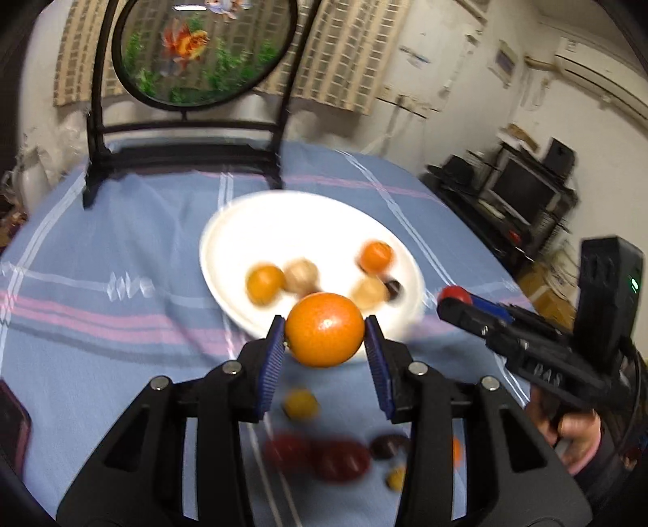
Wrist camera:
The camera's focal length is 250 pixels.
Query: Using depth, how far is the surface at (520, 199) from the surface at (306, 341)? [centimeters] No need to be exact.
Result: Approx. 158 cm
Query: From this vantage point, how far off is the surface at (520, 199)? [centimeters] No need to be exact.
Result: Approx. 111 cm
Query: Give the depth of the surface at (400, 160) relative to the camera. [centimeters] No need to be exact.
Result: Approx. 126 cm
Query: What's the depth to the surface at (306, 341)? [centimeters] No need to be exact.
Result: Approx. 10 cm
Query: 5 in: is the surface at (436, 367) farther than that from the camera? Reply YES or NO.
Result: YES
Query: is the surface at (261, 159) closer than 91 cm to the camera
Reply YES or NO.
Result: YES
